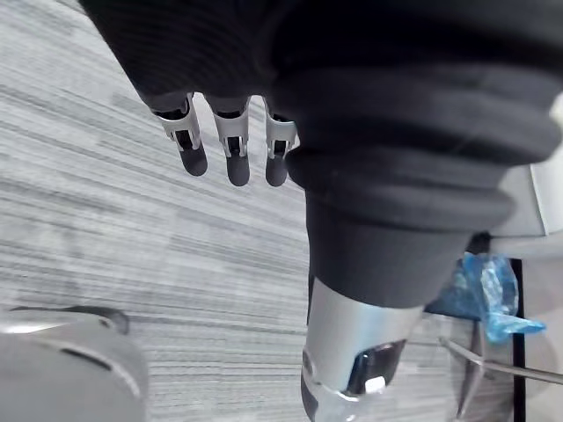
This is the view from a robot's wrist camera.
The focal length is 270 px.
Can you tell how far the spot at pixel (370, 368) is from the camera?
Approximately 8.5 centimeters.
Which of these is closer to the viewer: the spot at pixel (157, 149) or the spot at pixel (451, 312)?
The spot at pixel (157, 149).
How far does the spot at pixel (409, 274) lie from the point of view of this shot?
Approximately 6.7 centimeters.
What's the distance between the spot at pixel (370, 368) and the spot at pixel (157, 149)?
Approximately 59.8 centimeters.
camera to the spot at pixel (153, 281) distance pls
Approximately 53.4 centimeters.
